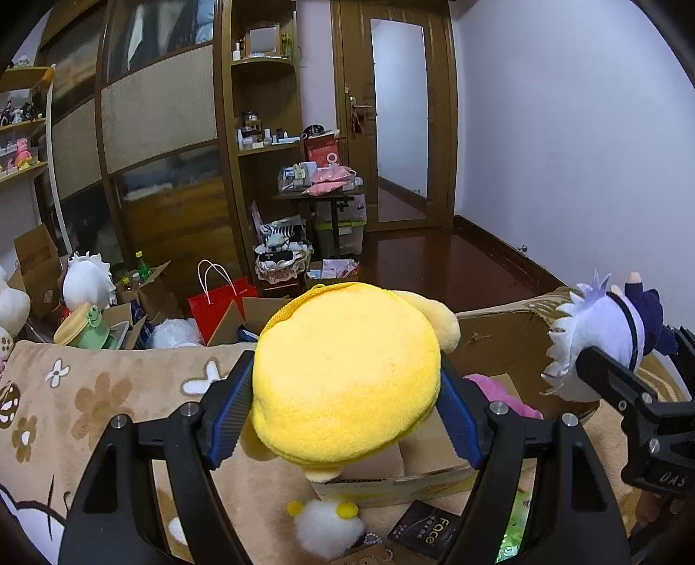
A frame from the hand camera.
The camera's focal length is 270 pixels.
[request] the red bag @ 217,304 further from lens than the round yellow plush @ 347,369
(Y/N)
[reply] Y
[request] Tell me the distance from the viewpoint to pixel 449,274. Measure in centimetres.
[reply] 146 centimeters
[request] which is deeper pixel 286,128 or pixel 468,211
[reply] Pixel 468,211
